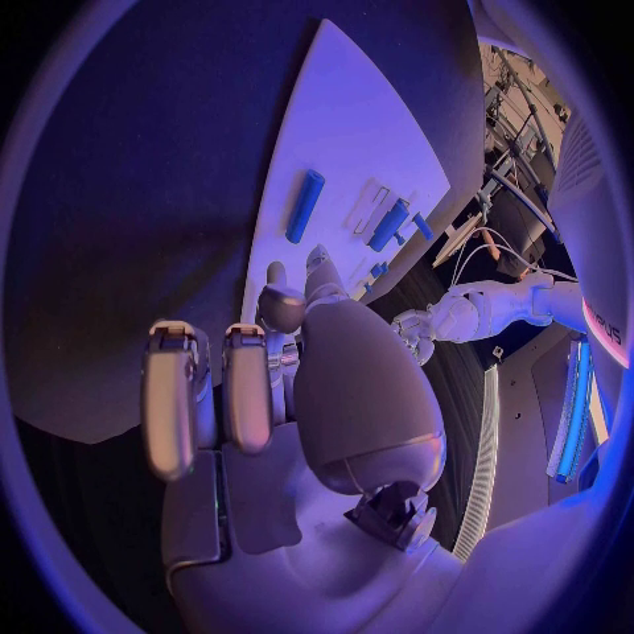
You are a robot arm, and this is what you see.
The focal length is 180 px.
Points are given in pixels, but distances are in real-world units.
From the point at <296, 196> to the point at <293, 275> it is 93 millimeters.
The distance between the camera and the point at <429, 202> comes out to 273 millimeters.
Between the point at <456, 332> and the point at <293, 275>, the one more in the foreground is the point at <293, 275>.
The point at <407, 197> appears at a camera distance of 216 millimeters.
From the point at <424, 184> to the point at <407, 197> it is 42 millimeters.
